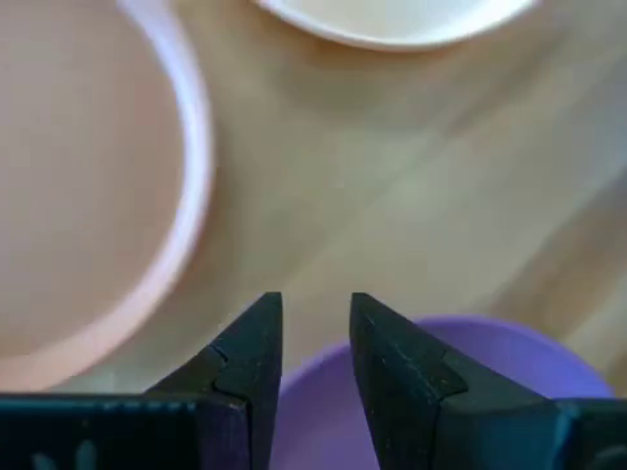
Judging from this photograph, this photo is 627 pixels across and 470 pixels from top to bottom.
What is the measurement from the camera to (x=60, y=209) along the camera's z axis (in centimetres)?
16.0

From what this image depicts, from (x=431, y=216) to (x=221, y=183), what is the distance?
0.093m

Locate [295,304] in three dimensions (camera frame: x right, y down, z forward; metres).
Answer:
(-0.008, 0.030, 0.180)

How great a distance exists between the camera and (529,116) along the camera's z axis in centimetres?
20.1

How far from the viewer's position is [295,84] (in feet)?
0.584

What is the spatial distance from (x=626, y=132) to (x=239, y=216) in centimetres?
18.8

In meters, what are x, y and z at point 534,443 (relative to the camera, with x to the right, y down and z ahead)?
(0.022, 0.021, 0.043)

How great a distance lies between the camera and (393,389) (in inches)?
3.07

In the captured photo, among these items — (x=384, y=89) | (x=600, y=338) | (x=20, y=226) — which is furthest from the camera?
(x=600, y=338)

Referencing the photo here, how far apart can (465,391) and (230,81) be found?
15.1cm

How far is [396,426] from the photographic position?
77 mm

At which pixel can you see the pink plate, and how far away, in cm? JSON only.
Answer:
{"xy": [8, 183], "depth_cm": 15.6}

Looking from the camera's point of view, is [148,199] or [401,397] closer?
[401,397]

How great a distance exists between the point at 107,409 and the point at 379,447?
6.7 cm

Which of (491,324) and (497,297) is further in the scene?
(497,297)

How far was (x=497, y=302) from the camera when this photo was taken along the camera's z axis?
0.654ft

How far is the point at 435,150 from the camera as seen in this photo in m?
0.192

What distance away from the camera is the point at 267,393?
0.242 ft
